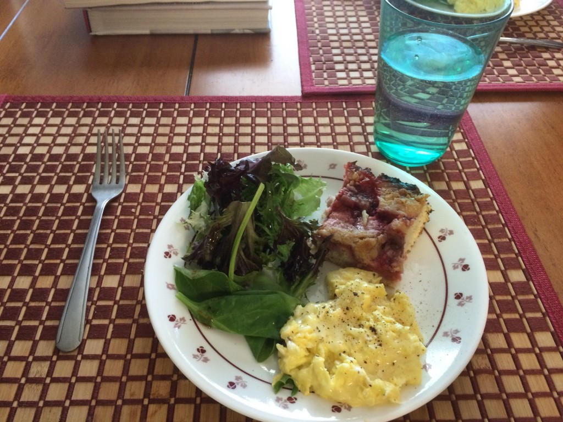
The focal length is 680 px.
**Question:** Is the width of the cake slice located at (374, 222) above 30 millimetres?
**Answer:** Yes

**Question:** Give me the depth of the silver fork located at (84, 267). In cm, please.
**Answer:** About 47.4 centimetres.

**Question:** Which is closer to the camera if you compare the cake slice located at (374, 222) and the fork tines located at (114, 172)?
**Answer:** Should be the cake slice.

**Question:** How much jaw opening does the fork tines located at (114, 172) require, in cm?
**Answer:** Roughly 2.3 centimetres.

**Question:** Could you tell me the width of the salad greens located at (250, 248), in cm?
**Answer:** Something like 8.9 centimetres.

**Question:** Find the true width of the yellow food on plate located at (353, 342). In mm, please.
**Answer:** About 86 millimetres.

